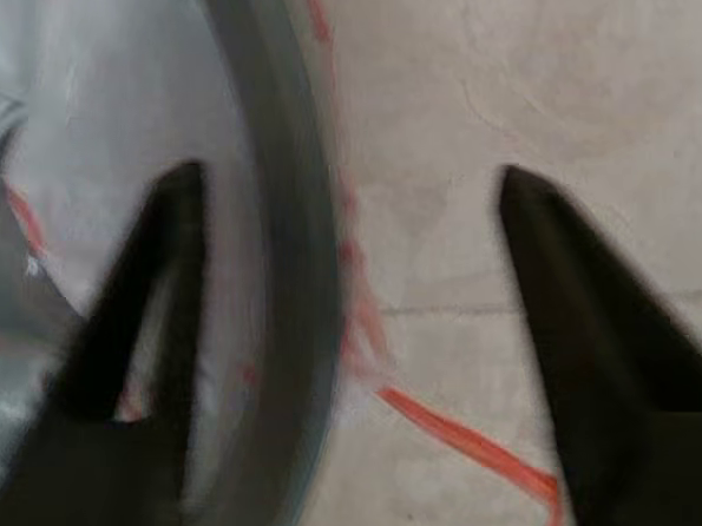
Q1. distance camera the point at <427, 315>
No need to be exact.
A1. Around 44 centimetres

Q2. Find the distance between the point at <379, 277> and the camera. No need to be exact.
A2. Around 43 centimetres

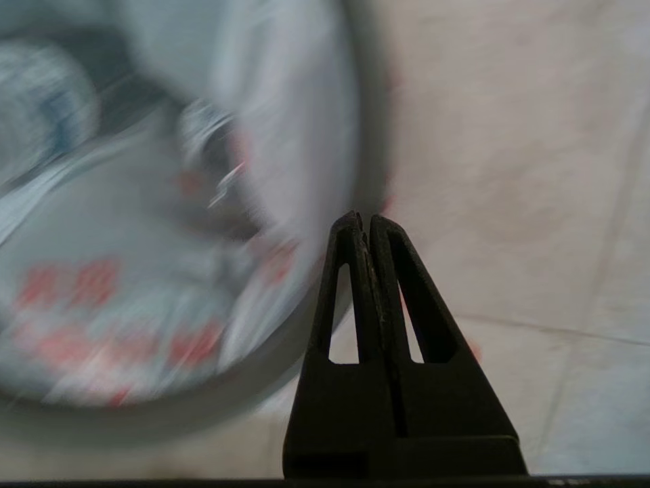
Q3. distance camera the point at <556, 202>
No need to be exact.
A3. Around 40 centimetres

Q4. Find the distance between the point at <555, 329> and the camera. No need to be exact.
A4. Around 44 centimetres

